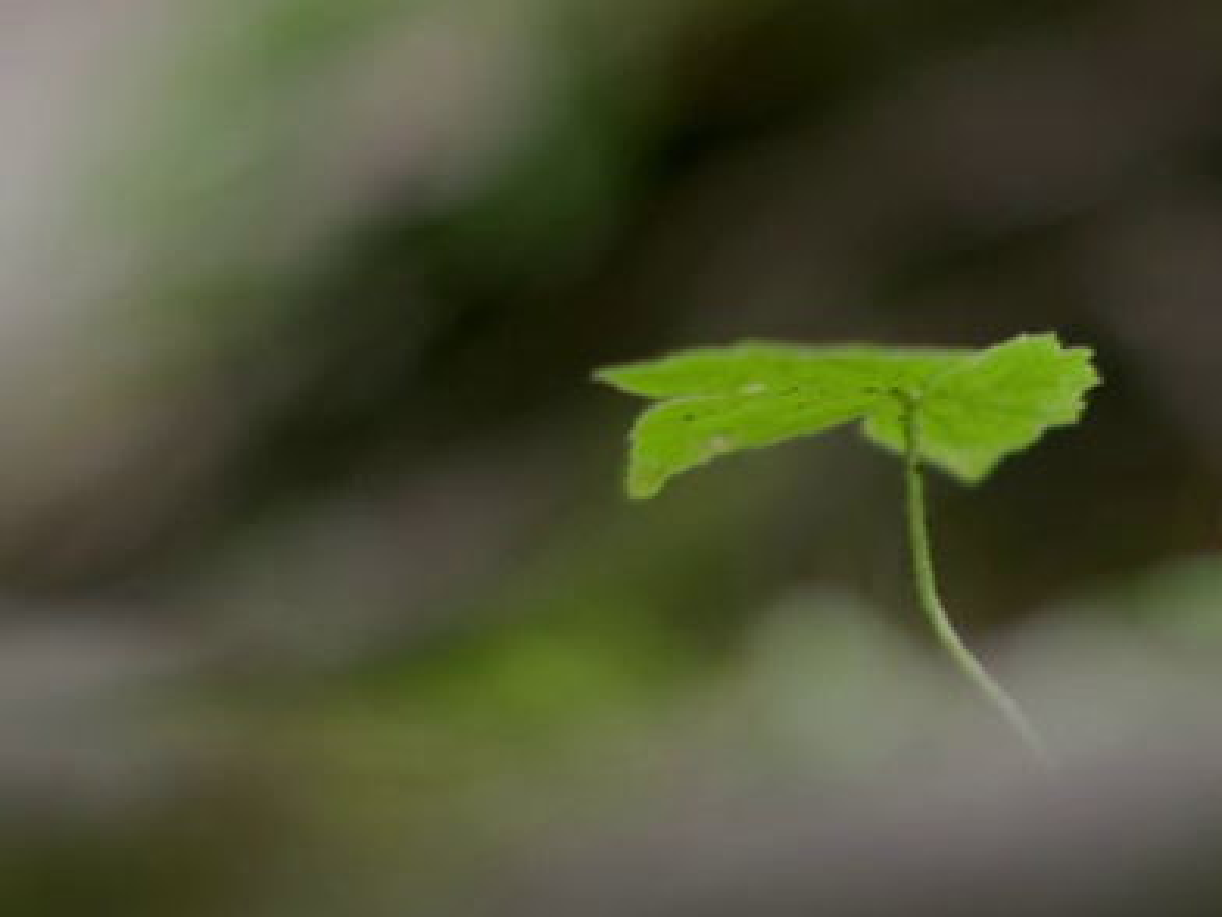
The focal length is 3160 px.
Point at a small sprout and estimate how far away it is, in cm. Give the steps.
Location: (890, 416)
Edge pixels: (603, 378), (1070, 422)
Size in the image = √((1070 - 603)² + (422 - 378)²) = 469 px
Actual size ≈ 2.9 cm
Distance = focal length × actual size / size in the image = 3160 × 2.9 / 469 = 19.5 cm
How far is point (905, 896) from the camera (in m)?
0.170
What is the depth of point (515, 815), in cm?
17.9
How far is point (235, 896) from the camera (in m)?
0.172
